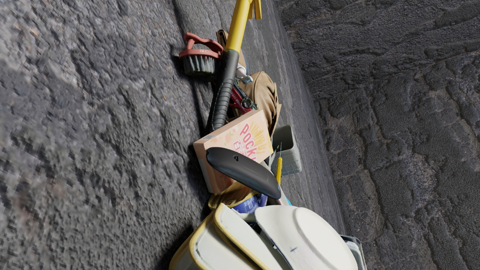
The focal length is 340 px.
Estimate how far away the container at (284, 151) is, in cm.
93.6
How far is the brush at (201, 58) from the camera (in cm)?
60.7
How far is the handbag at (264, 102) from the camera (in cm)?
81.1
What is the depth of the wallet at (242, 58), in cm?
86.8
